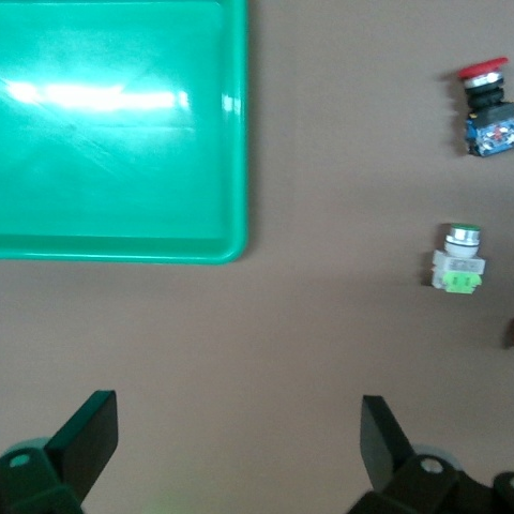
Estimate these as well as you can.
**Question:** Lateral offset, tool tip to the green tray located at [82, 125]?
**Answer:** 16.4 cm left

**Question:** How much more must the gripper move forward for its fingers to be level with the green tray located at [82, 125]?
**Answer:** approx. 24.4 cm

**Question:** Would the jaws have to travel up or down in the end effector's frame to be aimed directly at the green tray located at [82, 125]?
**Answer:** up

